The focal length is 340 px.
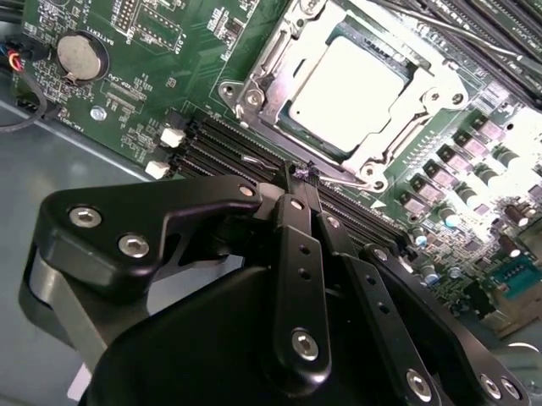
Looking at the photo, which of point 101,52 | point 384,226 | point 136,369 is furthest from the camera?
point 384,226

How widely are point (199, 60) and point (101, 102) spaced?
0.06 meters

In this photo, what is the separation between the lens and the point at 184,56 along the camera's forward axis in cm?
15.6

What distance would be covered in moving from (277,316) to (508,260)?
201 millimetres

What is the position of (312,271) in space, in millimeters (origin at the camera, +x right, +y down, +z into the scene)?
(11, 18, 86)

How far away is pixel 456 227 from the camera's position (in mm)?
196

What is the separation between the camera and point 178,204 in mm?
90

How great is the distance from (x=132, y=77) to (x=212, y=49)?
0.04m

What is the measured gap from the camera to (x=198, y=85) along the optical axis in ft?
0.53

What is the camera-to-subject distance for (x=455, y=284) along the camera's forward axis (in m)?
0.22

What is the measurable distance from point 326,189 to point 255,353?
0.425 ft

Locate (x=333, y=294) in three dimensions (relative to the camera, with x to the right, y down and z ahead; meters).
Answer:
(0.018, 0.026, 0.093)

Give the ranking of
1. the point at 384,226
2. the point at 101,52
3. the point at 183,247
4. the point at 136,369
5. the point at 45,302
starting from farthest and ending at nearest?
the point at 384,226
the point at 101,52
the point at 183,247
the point at 45,302
the point at 136,369

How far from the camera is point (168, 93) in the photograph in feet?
0.54

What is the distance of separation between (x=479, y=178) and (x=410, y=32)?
0.286 ft

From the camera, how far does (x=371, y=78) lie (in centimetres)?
14.9

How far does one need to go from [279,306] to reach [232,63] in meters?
0.12

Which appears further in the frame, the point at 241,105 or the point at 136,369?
the point at 241,105

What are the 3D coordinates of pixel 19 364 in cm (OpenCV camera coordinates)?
(-18.4, 12.0, 24.5)

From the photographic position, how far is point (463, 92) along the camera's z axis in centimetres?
15.4

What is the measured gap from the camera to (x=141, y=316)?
6.9 cm

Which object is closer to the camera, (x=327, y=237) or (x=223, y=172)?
(x=327, y=237)

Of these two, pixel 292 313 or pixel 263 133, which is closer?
pixel 292 313
